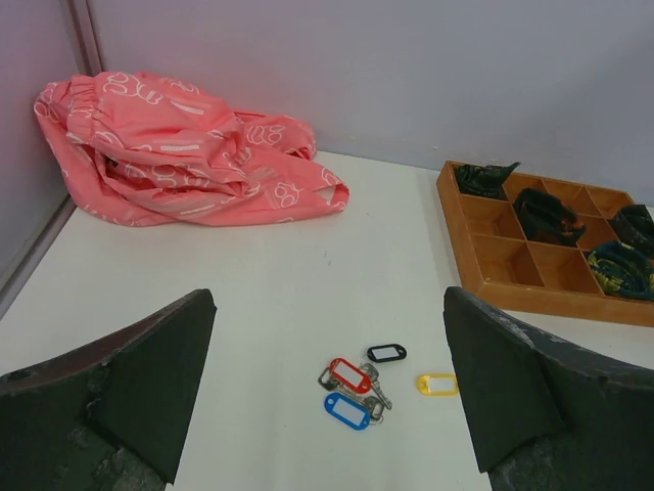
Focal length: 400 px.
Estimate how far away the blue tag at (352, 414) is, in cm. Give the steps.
True size ~ 5.0 cm
Endpoints: (326, 397), (369, 425)
Size in the image = sqrt((369 - 326)**2 + (425 - 397)**2) = 51 px
Depth = focal length * true size / size in the image = 400 * 5.0 / 51 = 39.2 cm
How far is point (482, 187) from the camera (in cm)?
61.7
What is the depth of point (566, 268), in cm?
58.3
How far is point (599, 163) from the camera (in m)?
0.73
